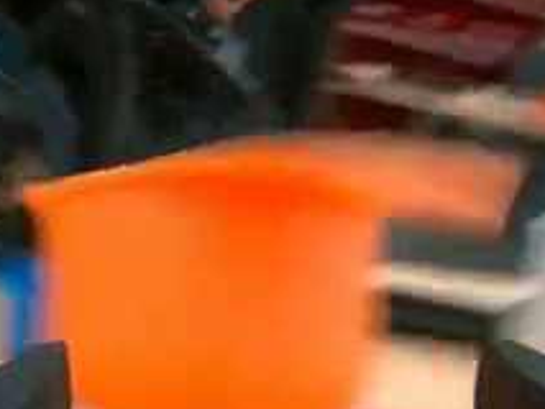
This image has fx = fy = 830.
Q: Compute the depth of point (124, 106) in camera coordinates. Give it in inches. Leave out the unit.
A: 10
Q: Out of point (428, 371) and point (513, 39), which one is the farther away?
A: point (513, 39)
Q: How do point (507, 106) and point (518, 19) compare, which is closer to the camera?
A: point (507, 106)
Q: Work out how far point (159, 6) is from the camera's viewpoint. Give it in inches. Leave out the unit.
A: 10
